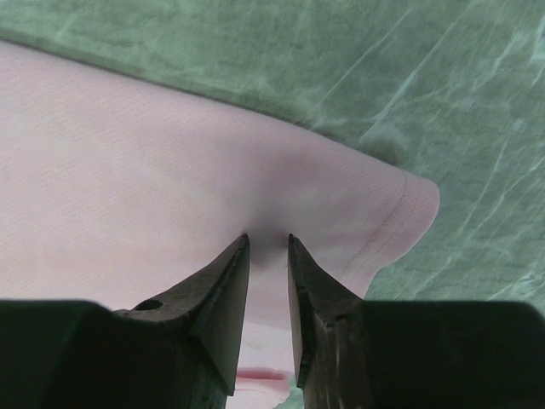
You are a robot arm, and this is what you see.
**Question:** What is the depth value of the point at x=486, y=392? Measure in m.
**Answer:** Roughly 0.029m from the viewpoint.

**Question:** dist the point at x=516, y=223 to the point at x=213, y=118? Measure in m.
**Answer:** ~0.180m

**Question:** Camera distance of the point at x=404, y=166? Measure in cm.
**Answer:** About 14.9cm from the camera.

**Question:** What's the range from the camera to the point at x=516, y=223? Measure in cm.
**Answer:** It's 19.0cm away.

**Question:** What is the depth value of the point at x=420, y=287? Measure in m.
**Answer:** That's 0.202m.

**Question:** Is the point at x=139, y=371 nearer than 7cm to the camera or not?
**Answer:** Yes.

